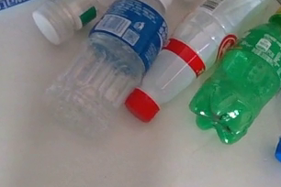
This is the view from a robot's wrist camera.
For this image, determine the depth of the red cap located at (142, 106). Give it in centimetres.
approximately 32.0 centimetres
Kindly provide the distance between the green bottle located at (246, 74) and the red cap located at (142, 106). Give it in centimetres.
approximately 9.6 centimetres
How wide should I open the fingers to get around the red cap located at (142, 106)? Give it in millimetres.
approximately 29 millimetres
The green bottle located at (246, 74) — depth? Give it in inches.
approximately 12.7 inches
